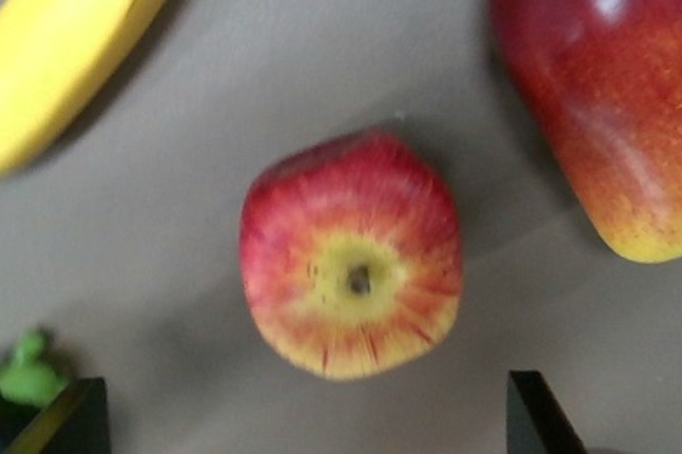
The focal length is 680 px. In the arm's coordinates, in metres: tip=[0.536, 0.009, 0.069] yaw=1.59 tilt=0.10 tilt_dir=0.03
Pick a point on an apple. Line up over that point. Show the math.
Apple: pixel (351, 240)
Spot straight below the gripper: (316, 347)
Gap right in the picture ≈ 0.011 m
Gap up in the picture ≈ 0.031 m
Picture right, in the arm's axes = (cos(yaw), sin(yaw)) = (cos(1.59), sin(1.59)) = (-0.019, 1.000)
Picture up, in the arm's axes = (-sin(yaw), cos(yaw)) = (-1.000, -0.019)
Move = gap right × picture right + gap up × picture up = 0.011 × (-0.019, 1.000) + 0.031 × (-1.000, -0.019) = (-0.031, 0.010) m
New position = tip + move = (0.536, 0.009) + (-0.031, 0.010) = (0.505, 0.019) m
Length of the move = √((-0.031)² + 0.010²) = 0.033 m
Already lined up (within 0.02 m)? 0.033 ≥ 0.02, so no
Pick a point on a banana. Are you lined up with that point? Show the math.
Banana: pixel (67, 25)
Spot straight below the gripper: (316, 347)
Gap right in the picture ≈ -0.068 m
Gap up in the picture ≈ 0.088 m
Picture right, in the arm's axes = (cos(yaw), sin(yaw)) = (cos(1.59), sin(1.59)) = (-0.019, 1.000)
Picture up, in the arm's axes = (-sin(yaw), cos(yaw)) = (-1.000, -0.019)
Move = gap right × picture right + gap up × picture up = -0.068 × (-0.019, 1.000) + 0.088 × (-1.000, -0.019) = (-0.087, -0.070) m
New position = tip + move = (0.536, 0.009) + (-0.087, -0.070) = (0.449, -0.061) m
Length of the move = √((-0.087)² + (-0.070)²) = 0.112 m
Lined up (within 0.02 m)? 0.112 ≥ 0.02, so no
